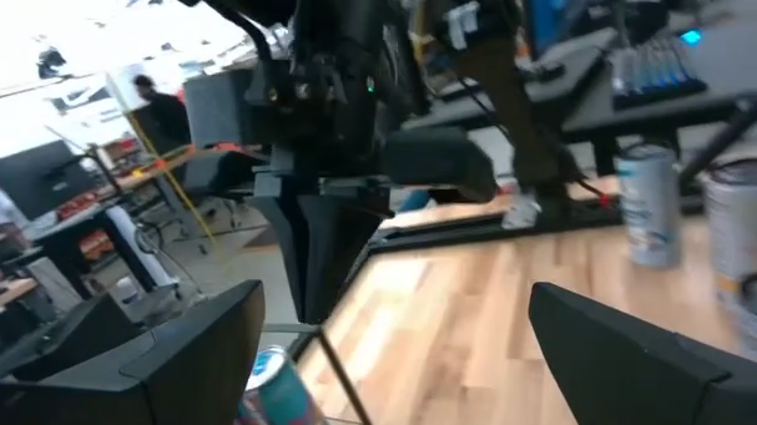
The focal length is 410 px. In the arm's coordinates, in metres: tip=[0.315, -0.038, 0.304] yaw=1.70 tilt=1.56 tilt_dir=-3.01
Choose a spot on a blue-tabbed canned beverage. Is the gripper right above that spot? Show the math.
Blue-tabbed canned beverage: at (278, 398)
Spot straight below the gripper: below the picture
Error right in the picture ≈ -0.138 m
Error up in the picture ≈ 0.168 m
Picture right, in the arm's axes = (cos(yaw), sin(yaw)) = (cos(1.70), sin(1.70)) = (-0.129, 0.992)
Picture up, in the arm's axes = (-sin(yaw), cos(yaw)) = (-0.992, -0.129)
Move = error right × picture right + error up × picture up = -0.138 × (-0.129, 0.992) + 0.168 × (-0.992, -0.129) = (-0.149, -0.159) m
Target = tip + move = (0.315, -0.038) + (-0.149, -0.159) = (0.166, -0.197) m
Distance to move = √((-0.149)² + (-0.159)²) = 0.218 m
Lined up (within 0.02 m)? 0.218 ≥ 0.02, so no
